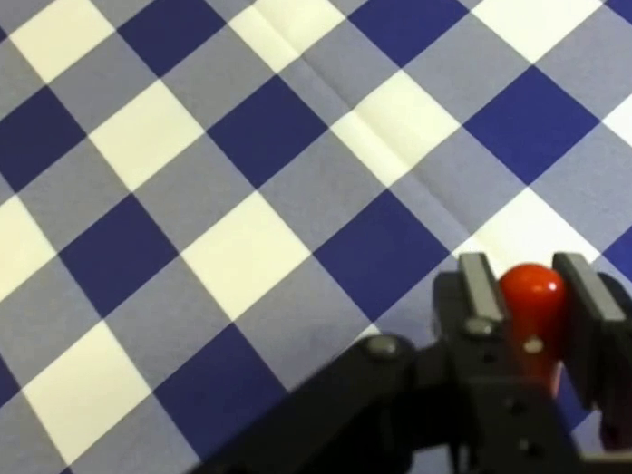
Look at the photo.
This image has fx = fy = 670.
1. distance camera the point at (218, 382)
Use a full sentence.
The point at (218, 382) lies at roughly 29.0 centimeters from the camera.
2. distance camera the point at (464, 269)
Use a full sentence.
The point at (464, 269) lies at roughly 15.9 centimeters from the camera.
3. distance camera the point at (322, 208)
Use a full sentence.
The point at (322, 208) lies at roughly 30.3 centimeters from the camera.
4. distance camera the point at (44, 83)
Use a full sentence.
The point at (44, 83) lies at roughly 36.8 centimeters from the camera.
